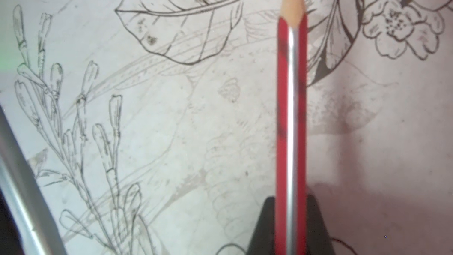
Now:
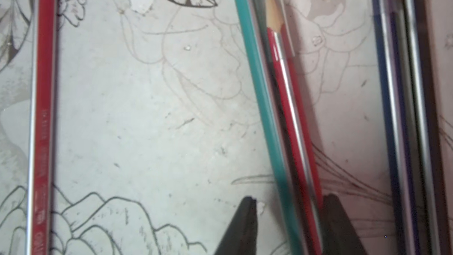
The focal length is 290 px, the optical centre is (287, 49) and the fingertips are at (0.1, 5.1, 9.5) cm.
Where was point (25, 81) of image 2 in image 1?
[334, 110]
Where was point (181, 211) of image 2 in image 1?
out of view
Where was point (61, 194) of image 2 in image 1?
out of view
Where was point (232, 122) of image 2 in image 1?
out of view
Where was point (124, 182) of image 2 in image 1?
out of view
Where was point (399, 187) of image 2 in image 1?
out of view
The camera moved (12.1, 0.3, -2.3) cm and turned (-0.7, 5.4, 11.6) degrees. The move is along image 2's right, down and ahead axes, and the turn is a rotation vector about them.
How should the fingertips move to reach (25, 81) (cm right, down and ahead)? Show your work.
In image 1: (334, 110)
Lens distortion: small
Without the rotation = (334, 110) rotated by (0.7, -5.4, -11.6) degrees = (317, 98)
Parallax in x = 317 - 25 = 292 px
Pixels from centre = 317 - 287 = 30 px
Depth = (focal length * move right - pixels from centre * move ahead) / parallax = (290 * 12.1 - 30 * (-2.3)) / 292 = (3509 - (-69)) / 292 = 3578 / 292 = 12.3 cm
Right of the camera = (x - centre x) * depth / focal length = (25 - 287) * 12.3 / 290 = -11.1 cm
Down from the camera = (y - centre y) * depth / focal length = (81 - 49) * 12.3 / 290 = 1.4 cm
Offset = (right, down, depth) - fingertips = (-11.1, 1.4, 12.3) - (0.1, 5.1, 9.5) = (-11.2, -3.7, 2.8) cm
Between the fingers? no
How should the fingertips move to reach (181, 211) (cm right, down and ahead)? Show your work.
In image 1: out of view, so can't triangulate
Estimated depth ≈ 11.2 cm
Right of the camera ≈ -4.1 cm
Down from the camera ≈ 5.9 cm
Offset = (right, down, depth) - fingertips = (-4.1, 5.9, 11.2) - (0.1, 5.1, 9.5) = (-4.2, 0.8, 1.7) cm
Between the fingers? maybe
